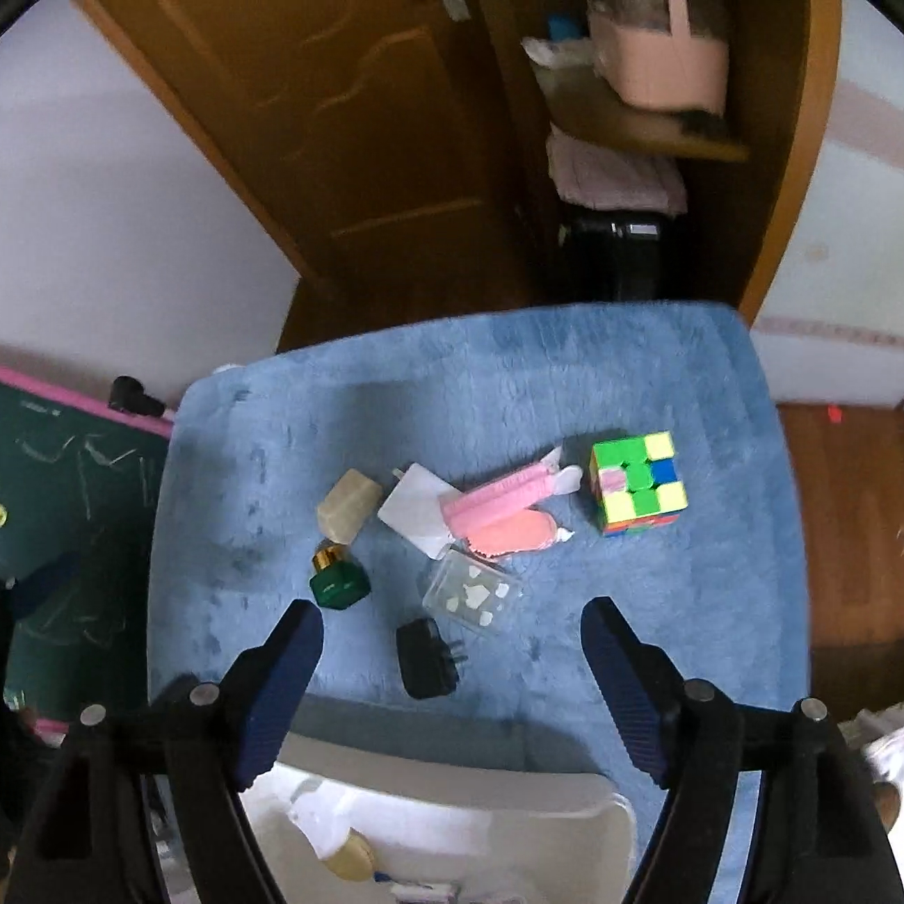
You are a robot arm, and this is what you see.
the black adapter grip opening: 40 mm
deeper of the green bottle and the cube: The green bottle
